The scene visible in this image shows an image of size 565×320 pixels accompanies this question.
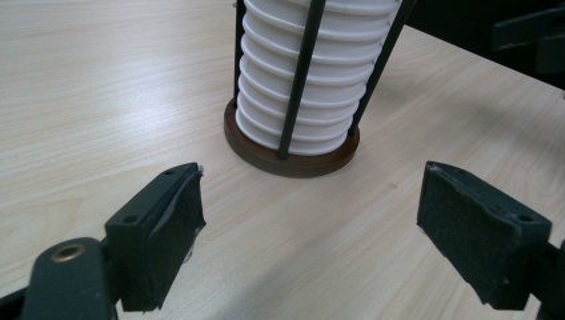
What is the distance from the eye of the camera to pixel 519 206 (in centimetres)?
6.9

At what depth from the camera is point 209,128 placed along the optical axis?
8.77 inches

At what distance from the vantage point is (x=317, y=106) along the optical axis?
0.17 metres

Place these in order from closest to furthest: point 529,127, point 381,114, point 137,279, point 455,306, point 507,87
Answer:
point 137,279, point 455,306, point 381,114, point 529,127, point 507,87

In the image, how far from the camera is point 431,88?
34.5 centimetres

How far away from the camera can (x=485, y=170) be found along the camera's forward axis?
242mm

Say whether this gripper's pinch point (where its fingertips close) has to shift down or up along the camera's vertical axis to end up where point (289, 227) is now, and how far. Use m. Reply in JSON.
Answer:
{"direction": "down", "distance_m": 0.032}

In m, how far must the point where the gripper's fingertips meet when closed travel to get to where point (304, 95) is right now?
0.07

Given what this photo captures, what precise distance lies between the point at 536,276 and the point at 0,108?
296 mm

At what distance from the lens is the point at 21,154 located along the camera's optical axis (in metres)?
0.18

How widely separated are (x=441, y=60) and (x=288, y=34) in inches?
14.48

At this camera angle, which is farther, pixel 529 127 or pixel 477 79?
pixel 477 79

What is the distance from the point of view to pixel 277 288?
0.466ft

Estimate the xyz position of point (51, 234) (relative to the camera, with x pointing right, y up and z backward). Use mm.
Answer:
(-115, -37, -143)

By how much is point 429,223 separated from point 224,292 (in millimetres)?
96

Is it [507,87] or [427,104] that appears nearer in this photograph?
[427,104]

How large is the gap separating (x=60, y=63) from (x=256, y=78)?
0.20 meters

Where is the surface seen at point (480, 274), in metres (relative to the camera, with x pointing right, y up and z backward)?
(0.050, -0.029, -0.072)

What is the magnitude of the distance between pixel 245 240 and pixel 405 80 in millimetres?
290

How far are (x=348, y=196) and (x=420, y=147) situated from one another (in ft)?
0.33

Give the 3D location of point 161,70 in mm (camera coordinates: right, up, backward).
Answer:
(-115, 86, -275)

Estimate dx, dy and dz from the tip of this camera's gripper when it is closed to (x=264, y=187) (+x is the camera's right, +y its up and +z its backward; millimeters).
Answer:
(-21, -10, -75)

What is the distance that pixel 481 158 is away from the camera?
0.25 metres

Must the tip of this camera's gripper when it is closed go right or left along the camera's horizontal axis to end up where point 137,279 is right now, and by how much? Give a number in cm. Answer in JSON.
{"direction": "left", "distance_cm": 4.1}

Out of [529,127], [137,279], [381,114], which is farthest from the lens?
[529,127]

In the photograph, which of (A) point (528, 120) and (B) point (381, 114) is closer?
(B) point (381, 114)

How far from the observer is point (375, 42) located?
0.16 metres
